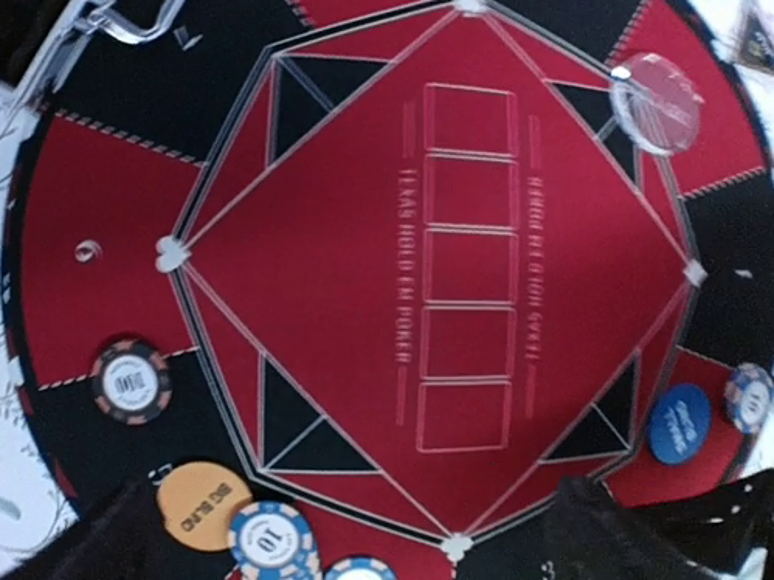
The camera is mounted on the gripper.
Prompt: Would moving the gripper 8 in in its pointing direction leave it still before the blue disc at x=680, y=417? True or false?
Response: False.

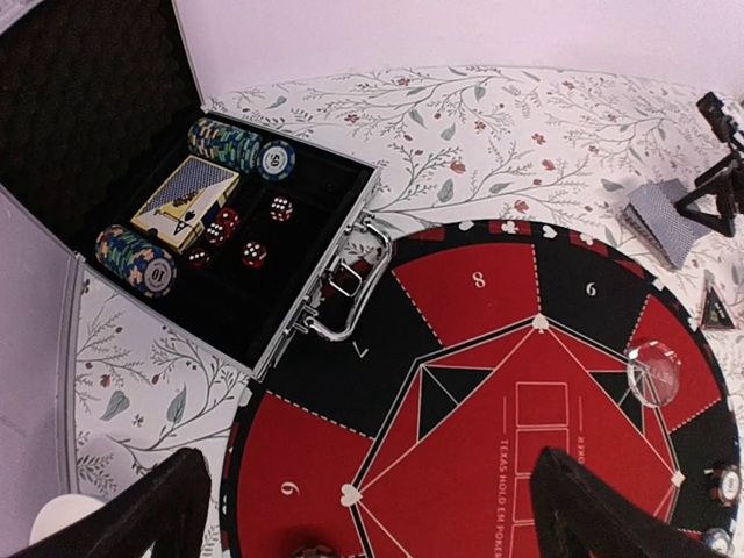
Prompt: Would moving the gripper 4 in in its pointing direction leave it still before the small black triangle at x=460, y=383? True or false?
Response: True.

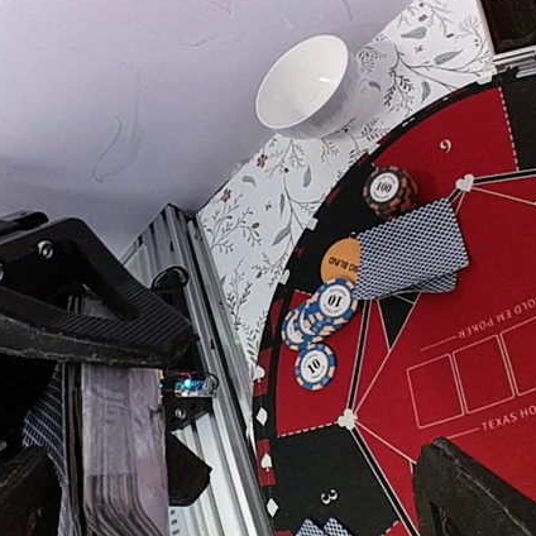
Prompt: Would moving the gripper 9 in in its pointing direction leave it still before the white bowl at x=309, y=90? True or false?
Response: True.

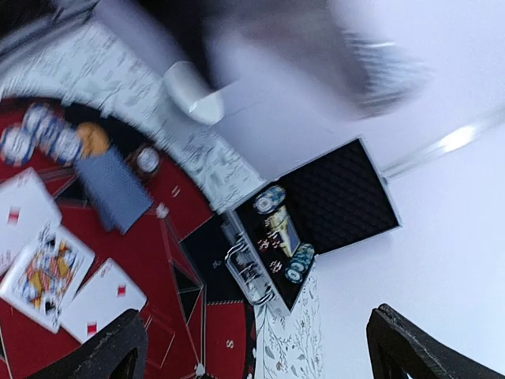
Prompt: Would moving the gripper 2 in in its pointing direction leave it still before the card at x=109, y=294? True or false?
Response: True.

